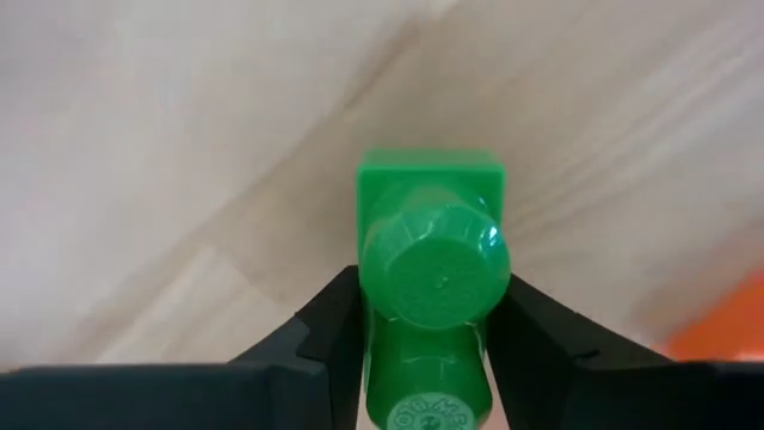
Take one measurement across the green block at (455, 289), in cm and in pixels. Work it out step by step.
Actual size ≈ 2.8 cm
Edges: (362, 289), (506, 289)
Size in the image = 506 - 362 = 144 px
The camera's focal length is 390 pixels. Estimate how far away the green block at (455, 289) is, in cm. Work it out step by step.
Distance = focal length · actual size / size in the image = 390 · 2.8 / 144 = 7.6 cm
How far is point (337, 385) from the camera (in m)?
0.067
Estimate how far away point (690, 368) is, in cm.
3.7
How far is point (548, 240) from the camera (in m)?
0.117
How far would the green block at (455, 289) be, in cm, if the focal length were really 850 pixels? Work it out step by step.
Distance = focal length · actual size / size in the image = 850 · 2.8 / 144 = 16.5 cm
